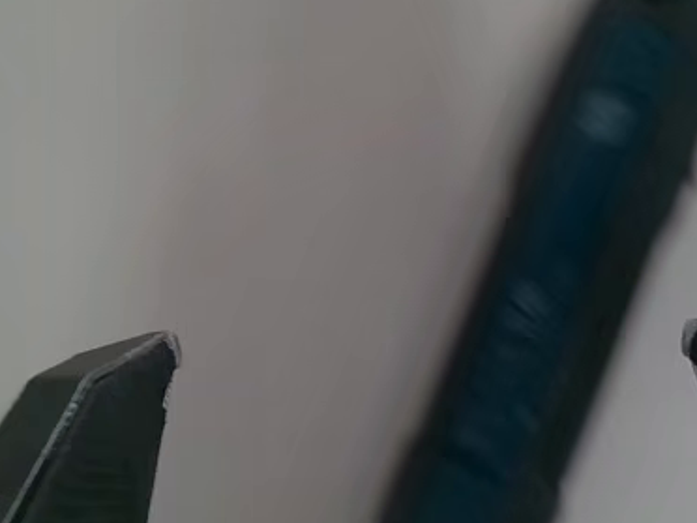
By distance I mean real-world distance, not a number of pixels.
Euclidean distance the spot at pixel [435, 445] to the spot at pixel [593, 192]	2.4 inches
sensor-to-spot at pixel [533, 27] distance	6.7 inches
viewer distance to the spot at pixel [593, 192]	5.8 inches
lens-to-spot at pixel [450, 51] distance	6.8 inches
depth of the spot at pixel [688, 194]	6.2 inches
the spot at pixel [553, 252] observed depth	5.8 inches
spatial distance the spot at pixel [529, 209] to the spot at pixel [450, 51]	1.8 inches
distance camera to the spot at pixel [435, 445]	5.9 inches
